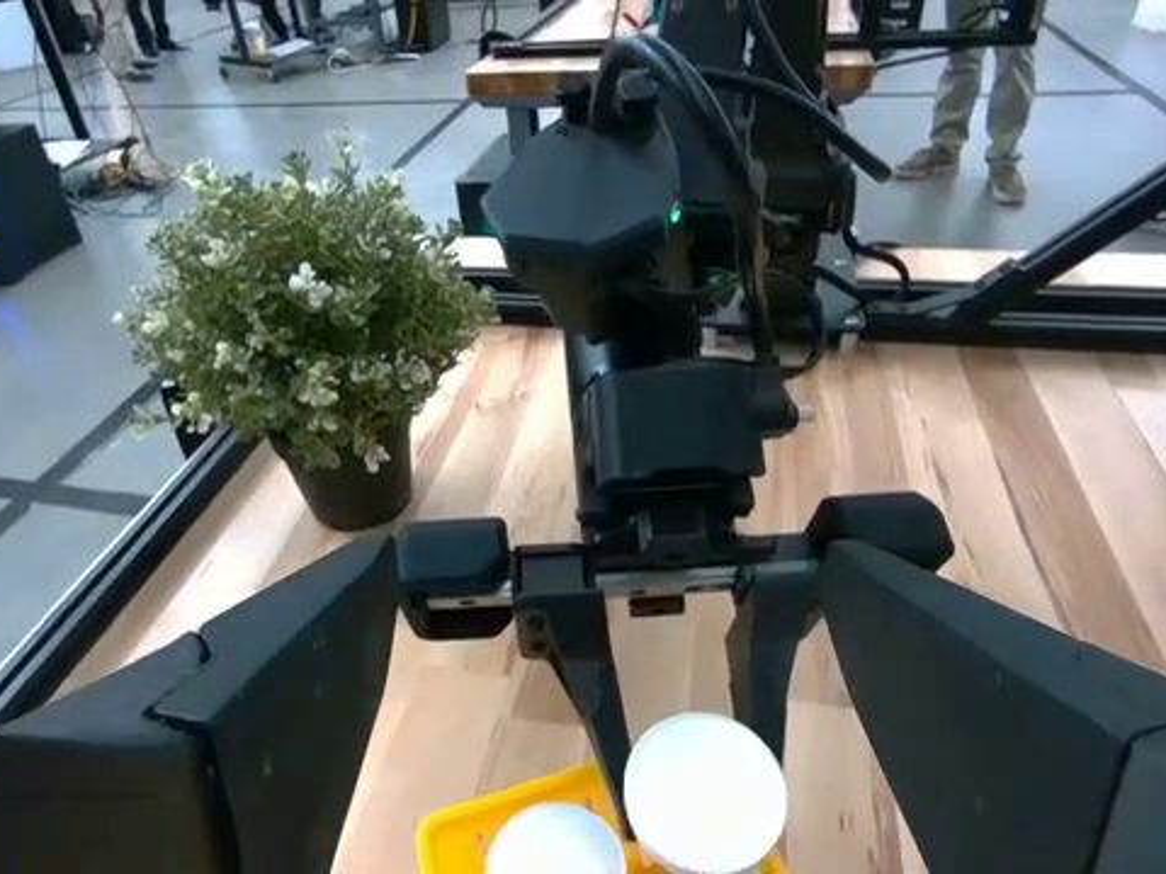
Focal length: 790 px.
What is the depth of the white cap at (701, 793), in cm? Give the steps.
Physical size ≈ 4.3 cm
Opposite edges: (625, 793), (785, 793)
Apparent size = 785 − 625 = 160 px
Distance from the camera = focal length × physical size / apparent size = 790 × 4.3 / 160 = 21.2 cm
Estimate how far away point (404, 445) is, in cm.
45.4
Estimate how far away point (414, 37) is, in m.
4.83
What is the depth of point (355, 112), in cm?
399.4
